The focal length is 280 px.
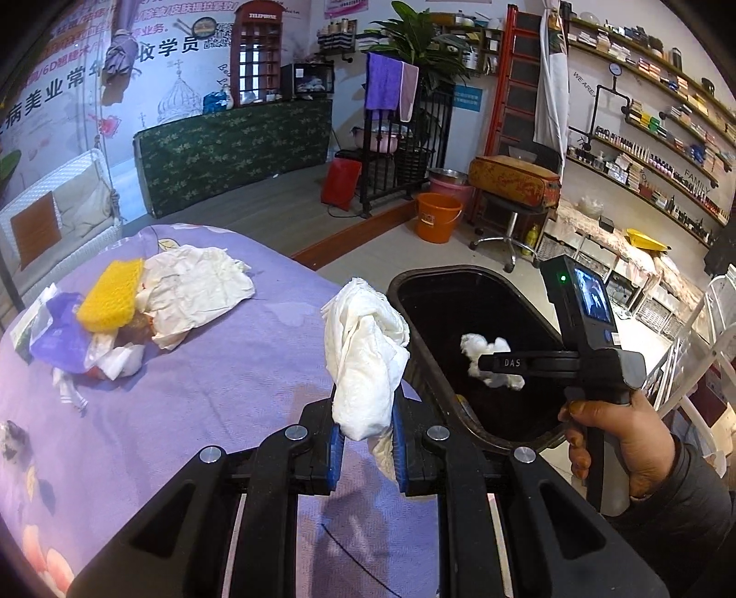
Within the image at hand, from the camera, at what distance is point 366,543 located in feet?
0.426

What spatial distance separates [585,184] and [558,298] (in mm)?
2081

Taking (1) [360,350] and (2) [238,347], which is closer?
(1) [360,350]

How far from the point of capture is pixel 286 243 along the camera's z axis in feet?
4.558

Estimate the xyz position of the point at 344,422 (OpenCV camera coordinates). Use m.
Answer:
(-0.008, 0.035, 0.083)

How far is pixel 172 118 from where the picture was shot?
5.200ft

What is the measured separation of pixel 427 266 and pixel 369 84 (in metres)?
1.042

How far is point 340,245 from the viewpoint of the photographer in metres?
1.541

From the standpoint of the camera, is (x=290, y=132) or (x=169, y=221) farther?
(x=290, y=132)

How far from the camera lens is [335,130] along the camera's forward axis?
8.438ft

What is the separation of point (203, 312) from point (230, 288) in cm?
3.9

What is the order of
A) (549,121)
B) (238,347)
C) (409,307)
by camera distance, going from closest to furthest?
(238,347) < (409,307) < (549,121)

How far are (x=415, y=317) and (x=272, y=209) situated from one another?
1.609 meters

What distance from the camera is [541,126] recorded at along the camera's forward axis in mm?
1311

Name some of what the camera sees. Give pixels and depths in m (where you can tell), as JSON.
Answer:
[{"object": "white tissue wad", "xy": [365, 354], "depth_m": 0.098}, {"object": "purple plastic bag", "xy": [59, 338]}, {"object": "yellow sponge-like block", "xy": [110, 301]}, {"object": "black bin", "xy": [465, 318], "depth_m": 0.477}, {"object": "purple tablecloth", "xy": [221, 405], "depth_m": 0.189}]

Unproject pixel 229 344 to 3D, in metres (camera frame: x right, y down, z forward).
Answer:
(-0.127, 0.031, 0.232)

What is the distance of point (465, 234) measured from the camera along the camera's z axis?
189.9 centimetres

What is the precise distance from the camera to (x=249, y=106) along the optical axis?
5.890 ft
